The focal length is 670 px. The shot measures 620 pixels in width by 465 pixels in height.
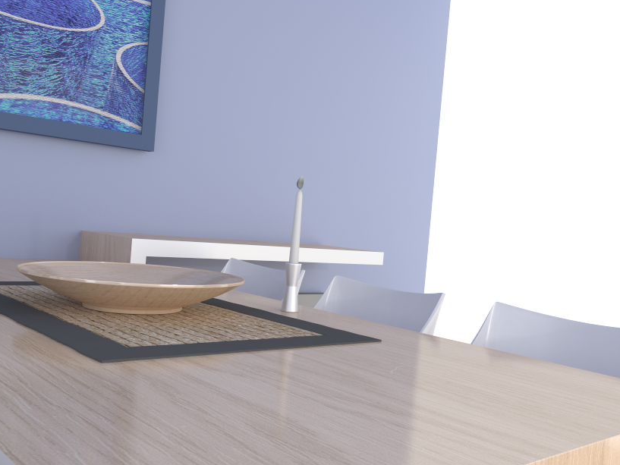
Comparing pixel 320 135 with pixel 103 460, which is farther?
pixel 320 135

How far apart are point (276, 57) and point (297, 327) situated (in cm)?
217

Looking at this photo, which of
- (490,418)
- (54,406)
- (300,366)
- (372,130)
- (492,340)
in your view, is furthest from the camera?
(372,130)

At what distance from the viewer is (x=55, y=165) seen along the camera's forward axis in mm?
2673

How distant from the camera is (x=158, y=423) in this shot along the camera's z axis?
0.72 metres

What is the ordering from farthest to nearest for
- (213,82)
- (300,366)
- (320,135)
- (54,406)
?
(320,135) > (213,82) > (300,366) > (54,406)

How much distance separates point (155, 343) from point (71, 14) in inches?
74.7

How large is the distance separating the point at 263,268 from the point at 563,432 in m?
1.75

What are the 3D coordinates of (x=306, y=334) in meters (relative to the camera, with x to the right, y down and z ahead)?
(-0.01, 0.21, 1.37)

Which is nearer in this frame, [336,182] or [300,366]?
[300,366]

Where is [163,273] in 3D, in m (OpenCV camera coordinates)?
(-0.38, 0.11, 1.75)

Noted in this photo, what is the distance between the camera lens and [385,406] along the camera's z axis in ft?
2.81

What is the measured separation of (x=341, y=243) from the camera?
368cm

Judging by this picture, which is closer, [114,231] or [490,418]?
[490,418]

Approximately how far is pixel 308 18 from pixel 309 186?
2.79 ft

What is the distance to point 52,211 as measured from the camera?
2.68 metres

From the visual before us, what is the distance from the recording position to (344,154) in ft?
12.0

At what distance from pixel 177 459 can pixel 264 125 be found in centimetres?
279

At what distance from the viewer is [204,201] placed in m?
3.12

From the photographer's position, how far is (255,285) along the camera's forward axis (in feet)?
8.15

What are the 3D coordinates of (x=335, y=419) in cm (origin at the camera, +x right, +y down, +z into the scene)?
(3, 22, 78)

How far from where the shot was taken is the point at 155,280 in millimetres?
1720

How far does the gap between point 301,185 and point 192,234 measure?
147cm
